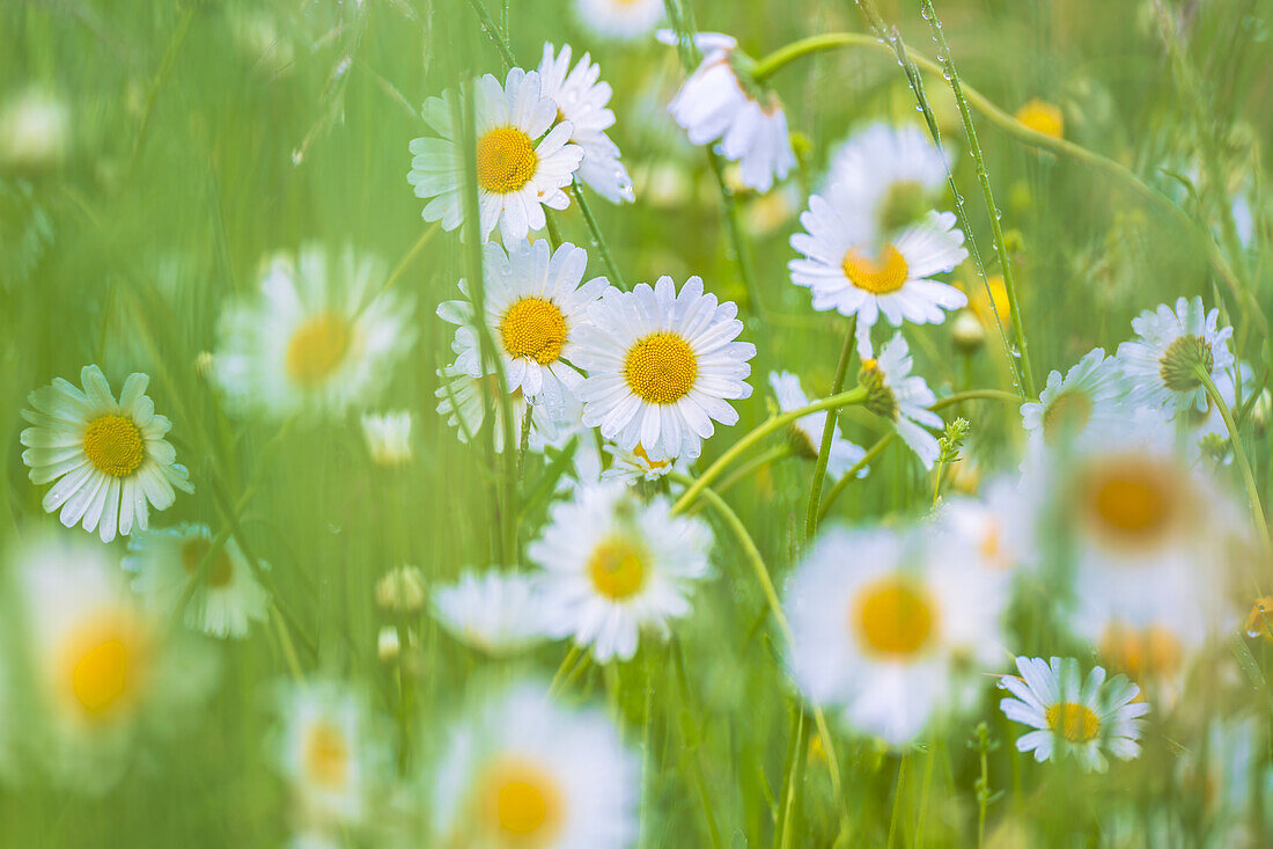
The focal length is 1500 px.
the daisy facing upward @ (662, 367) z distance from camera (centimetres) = 33
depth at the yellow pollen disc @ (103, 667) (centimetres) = 25
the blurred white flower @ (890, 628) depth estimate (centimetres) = 26
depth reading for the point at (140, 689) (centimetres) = 25
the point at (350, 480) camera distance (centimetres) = 32
